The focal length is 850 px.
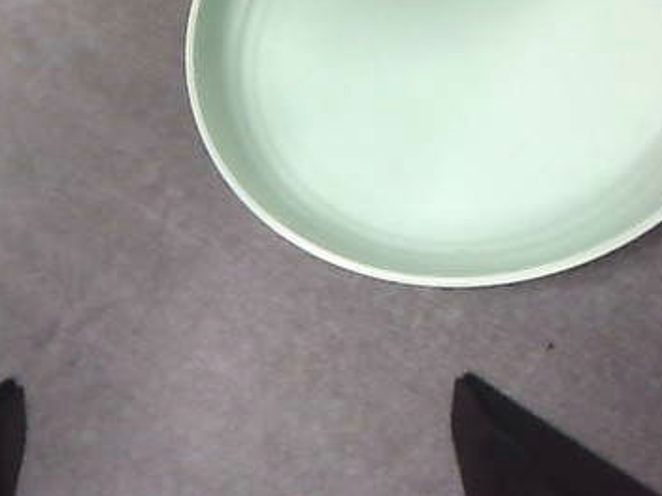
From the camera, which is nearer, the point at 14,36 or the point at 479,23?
the point at 479,23

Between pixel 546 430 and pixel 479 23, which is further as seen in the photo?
pixel 479 23

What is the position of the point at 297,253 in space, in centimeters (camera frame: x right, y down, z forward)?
(-1.3, 0.2, 31.8)

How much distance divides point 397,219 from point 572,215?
0.192ft

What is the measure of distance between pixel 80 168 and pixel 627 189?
0.682 feet

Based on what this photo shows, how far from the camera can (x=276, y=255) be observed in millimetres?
319

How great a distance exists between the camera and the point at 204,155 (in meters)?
0.336

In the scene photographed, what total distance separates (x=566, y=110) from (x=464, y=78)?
38 millimetres

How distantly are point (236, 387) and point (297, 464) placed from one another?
0.034m

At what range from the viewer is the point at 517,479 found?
103mm

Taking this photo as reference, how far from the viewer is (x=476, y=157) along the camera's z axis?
0.313 meters

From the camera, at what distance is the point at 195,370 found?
311mm

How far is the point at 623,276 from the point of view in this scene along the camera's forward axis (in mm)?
295

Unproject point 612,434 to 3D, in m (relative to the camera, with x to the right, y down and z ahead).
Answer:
(0.087, 0.058, 0.282)

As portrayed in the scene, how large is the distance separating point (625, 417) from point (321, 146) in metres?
0.138

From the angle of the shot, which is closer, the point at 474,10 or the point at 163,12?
the point at 474,10

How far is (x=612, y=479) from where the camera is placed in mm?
95

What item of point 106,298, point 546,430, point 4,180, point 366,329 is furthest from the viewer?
point 4,180

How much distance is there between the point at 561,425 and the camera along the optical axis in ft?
0.935

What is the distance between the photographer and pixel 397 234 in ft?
1.008

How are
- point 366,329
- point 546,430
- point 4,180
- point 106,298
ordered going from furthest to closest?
point 4,180, point 106,298, point 366,329, point 546,430

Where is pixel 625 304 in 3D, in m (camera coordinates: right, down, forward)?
(0.095, 0.018, 0.292)

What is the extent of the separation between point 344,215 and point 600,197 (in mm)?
87
